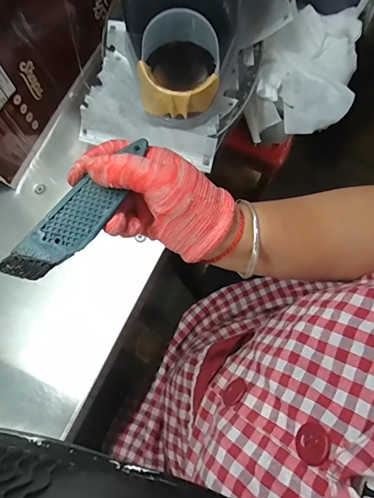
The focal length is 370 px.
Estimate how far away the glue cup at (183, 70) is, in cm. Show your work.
Edges: (178, 8), (178, 118)
Physical size ≈ 12.3 cm
Size in the image = 118 − 8 = 110 px
Distance from the camera = focal length × physical size ÷ size in the image = 370 × 12.3 ÷ 110 = 41.4 cm
